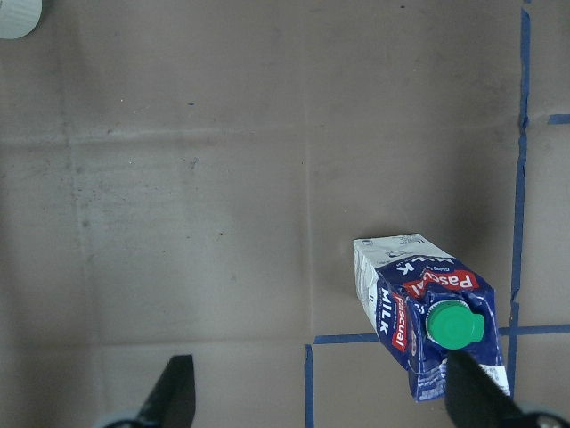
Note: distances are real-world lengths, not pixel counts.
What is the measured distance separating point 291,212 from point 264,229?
0.04 meters

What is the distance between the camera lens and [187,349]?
47.8cm

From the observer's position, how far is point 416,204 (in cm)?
45.3

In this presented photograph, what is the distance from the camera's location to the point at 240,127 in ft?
1.44

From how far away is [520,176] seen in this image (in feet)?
1.47

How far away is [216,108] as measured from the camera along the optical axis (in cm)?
43.5

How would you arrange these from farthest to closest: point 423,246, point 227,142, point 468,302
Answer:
point 227,142 → point 423,246 → point 468,302

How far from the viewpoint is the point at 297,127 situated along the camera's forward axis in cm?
43.9

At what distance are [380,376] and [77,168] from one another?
0.41 meters

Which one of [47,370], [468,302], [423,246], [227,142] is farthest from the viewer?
[47,370]

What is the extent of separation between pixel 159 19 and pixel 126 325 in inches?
13.14

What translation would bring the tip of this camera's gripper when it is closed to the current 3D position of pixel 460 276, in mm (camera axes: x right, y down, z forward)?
(114, -13, 141)

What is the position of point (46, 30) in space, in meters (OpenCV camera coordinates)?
(-0.246, -0.190, 0.422)

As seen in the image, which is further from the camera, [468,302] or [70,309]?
[70,309]

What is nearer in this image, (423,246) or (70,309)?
(423,246)

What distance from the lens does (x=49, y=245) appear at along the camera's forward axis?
0.46 meters

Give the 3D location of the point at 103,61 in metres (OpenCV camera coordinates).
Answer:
(-0.189, -0.159, 0.427)

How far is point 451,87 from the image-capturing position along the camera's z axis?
0.43m

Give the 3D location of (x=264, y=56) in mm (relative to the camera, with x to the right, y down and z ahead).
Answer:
(-22, -164, 428)

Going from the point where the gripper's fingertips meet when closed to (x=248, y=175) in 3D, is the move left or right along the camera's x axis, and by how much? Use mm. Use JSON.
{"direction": "left", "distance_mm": 52}

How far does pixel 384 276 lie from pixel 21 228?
0.39 meters

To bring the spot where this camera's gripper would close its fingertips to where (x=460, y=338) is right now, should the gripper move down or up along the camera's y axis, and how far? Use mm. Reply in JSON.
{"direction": "down", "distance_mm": 24}

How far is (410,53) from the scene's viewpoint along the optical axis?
1.402ft

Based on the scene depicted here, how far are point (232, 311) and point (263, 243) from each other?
8.7cm

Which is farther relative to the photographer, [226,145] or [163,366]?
[163,366]

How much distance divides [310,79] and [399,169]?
135 millimetres

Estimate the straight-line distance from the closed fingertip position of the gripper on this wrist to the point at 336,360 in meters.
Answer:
0.34
